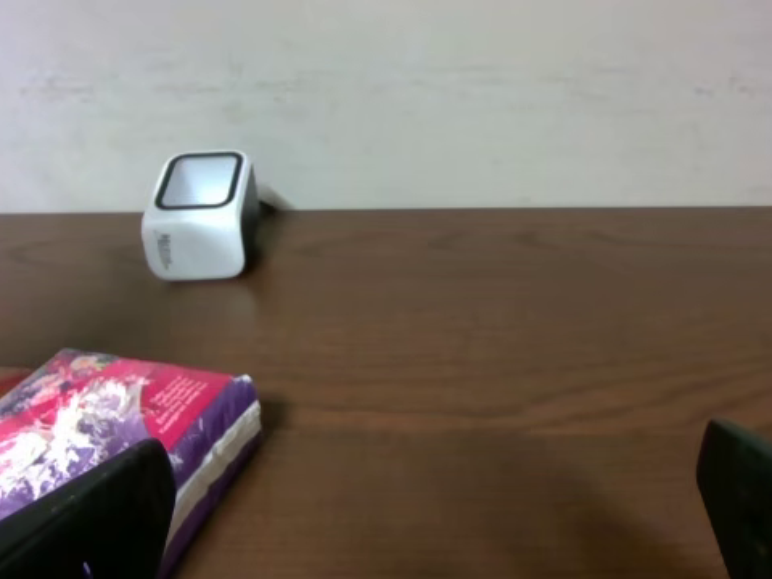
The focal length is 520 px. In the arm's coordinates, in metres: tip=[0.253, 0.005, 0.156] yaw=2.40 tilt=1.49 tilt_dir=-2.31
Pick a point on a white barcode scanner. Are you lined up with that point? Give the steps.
White barcode scanner: pixel (205, 206)
Where the gripper would land if lowered vertically: below the picture
Offset right in the picture ≈ -0.201 m
Offset up in the picture ≈ 0.373 m
Picture right, in the arm's axes = (cos(yaw), sin(yaw)) = (cos(2.40), sin(2.40)) = (-0.737, 0.675)
Picture up, in the arm's axes = (-sin(yaw), cos(yaw)) = (-0.675, -0.737)
Move = offset right * picture right + offset up * picture up = -0.201 * (-0.737, 0.675) + 0.373 * (-0.675, -0.737) = (-0.104, -0.411) m
New position = tip + move = (0.253, 0.005) + (-0.104, -0.411) = (0.149, -0.406) m
Distance to move = sqrt((-0.104)^2 + (-0.411)^2) = 0.424 m
Lined up (within 0.02 m)? 0.424 >= 0.02, so no
